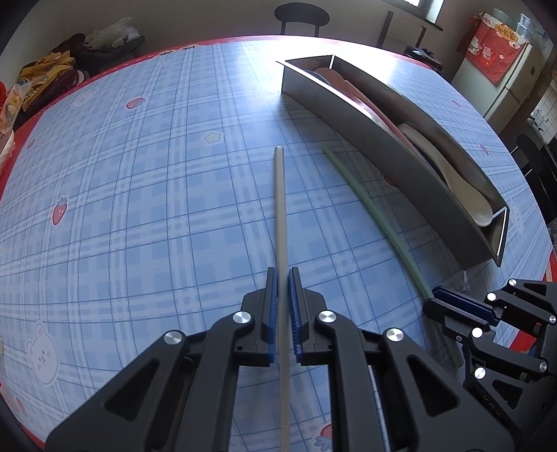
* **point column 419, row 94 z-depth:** 0.283 m.
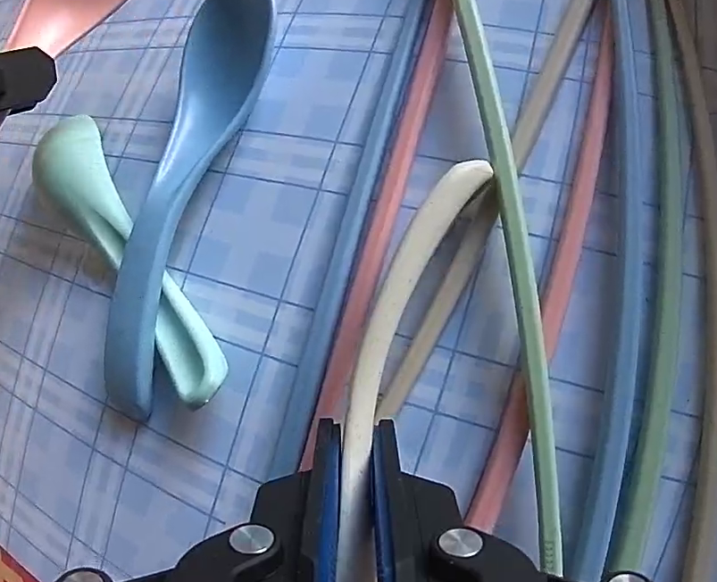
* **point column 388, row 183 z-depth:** 0.150 m.
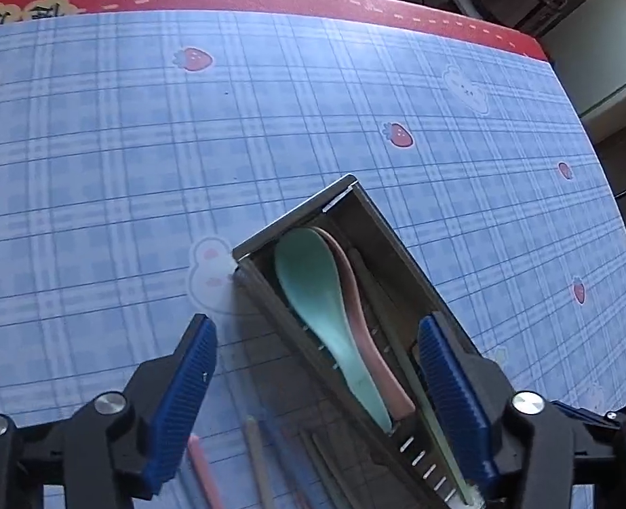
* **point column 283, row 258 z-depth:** 0.247 m.
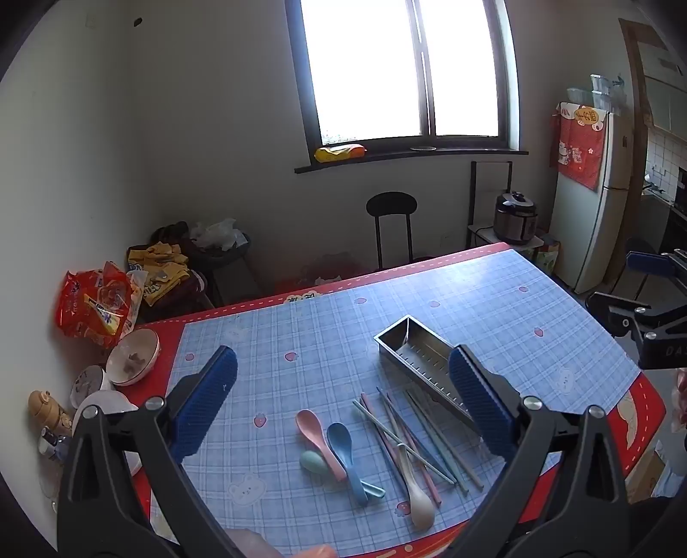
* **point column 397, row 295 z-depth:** 0.671 m.
